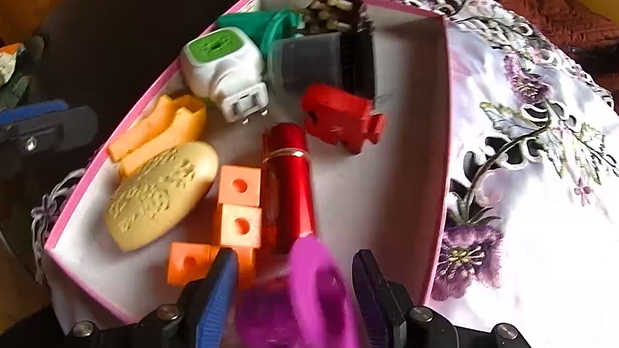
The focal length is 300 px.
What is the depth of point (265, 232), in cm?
13.7
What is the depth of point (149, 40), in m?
0.274
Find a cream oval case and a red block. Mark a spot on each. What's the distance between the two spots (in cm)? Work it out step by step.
Cream oval case: at (162, 195), depth ~ 13.8 cm
Red block: at (339, 117), depth ~ 15.8 cm
Gap in the image plane ~ 9.9 cm
Depth gap = 15.8 - 13.8 = 2.0 cm
Total distance = sqrt(gap in the image plane**2 + depth gap**2) = sqrt(9.9**2 + 2.0**2) = 10.1 cm
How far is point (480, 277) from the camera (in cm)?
13.4
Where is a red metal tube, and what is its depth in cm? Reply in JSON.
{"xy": [288, 178], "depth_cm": 14.0}
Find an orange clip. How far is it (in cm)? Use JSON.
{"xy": [164, 136], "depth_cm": 16.2}
